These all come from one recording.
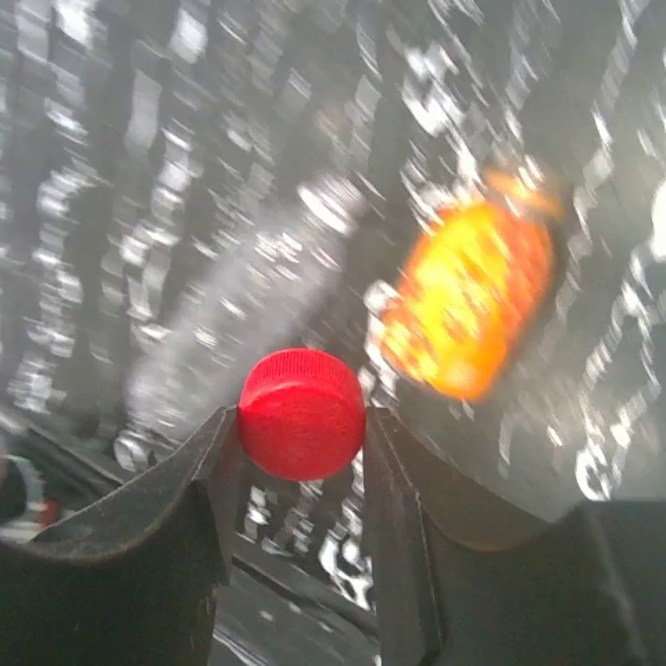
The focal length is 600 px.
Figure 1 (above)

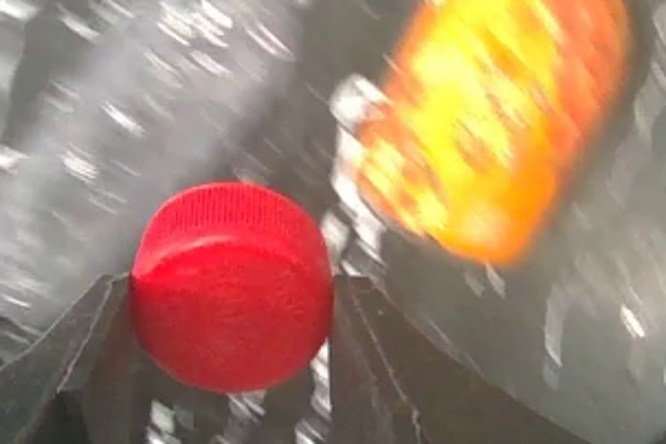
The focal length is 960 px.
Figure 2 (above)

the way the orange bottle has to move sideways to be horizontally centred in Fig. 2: left.
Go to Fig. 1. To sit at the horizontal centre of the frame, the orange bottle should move left.
